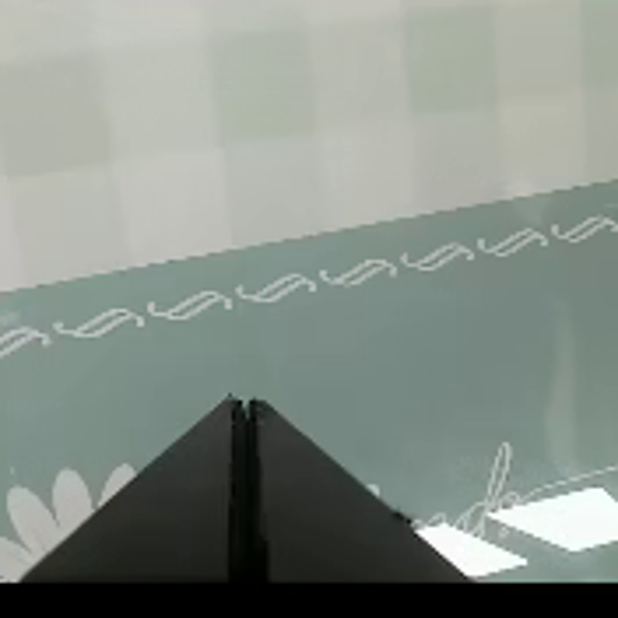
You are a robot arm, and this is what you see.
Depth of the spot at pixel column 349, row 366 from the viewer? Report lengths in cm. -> 34.8 cm or so.
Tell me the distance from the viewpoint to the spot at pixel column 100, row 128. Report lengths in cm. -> Close to 29.9 cm.
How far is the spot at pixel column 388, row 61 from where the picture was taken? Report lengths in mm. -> Depth: 329 mm.
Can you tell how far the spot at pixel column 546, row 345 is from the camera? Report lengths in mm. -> About 377 mm from the camera.
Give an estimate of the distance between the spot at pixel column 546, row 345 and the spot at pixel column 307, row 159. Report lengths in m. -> roughly 0.138 m
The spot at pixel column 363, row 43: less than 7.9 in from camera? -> No
